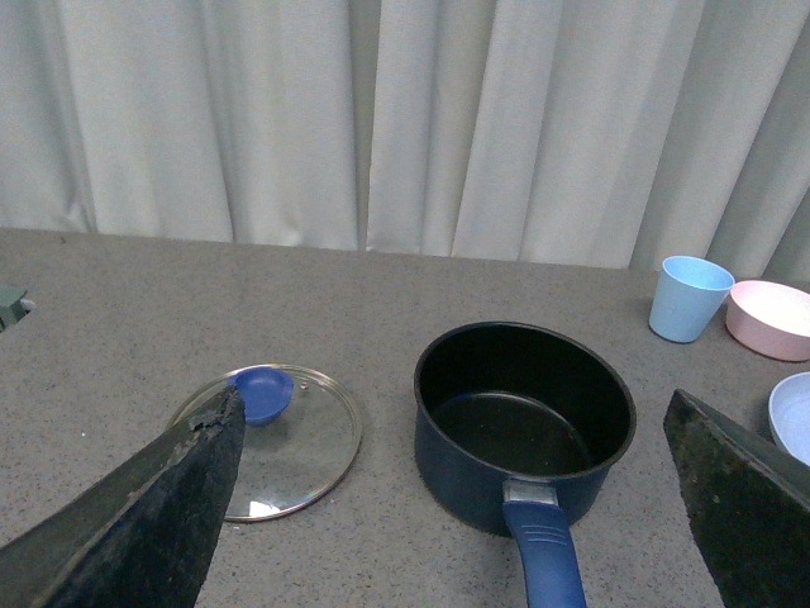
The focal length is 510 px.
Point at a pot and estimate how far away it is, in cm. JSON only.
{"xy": [527, 417], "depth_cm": 46.7}
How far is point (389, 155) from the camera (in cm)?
63.5
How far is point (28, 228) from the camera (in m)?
0.736
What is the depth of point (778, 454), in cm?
7.9
